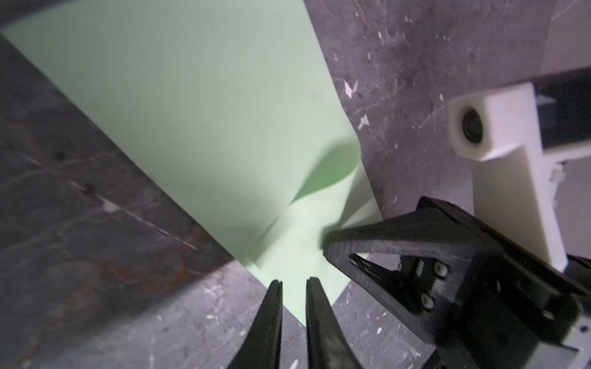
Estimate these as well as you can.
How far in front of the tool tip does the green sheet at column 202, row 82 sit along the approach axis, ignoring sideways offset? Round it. about 3cm
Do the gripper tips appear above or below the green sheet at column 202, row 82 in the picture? below
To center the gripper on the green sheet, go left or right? left
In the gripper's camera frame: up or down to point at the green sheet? up
